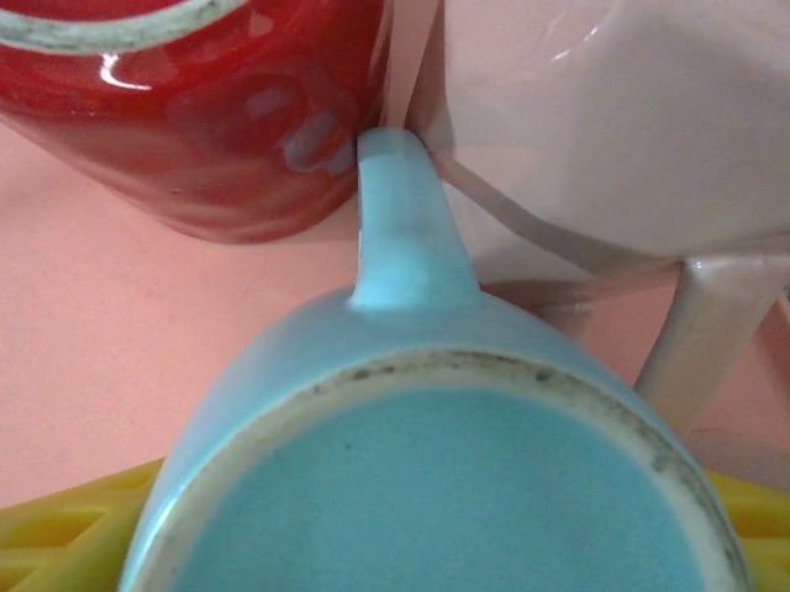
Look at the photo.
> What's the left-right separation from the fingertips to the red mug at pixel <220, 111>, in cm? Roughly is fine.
3 left
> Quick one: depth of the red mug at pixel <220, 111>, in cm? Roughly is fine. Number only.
7
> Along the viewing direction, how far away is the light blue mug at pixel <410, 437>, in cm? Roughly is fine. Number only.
5
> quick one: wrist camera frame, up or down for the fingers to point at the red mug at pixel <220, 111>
up
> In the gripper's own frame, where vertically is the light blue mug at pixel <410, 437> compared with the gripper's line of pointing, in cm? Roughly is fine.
3 up
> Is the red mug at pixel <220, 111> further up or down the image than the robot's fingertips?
up
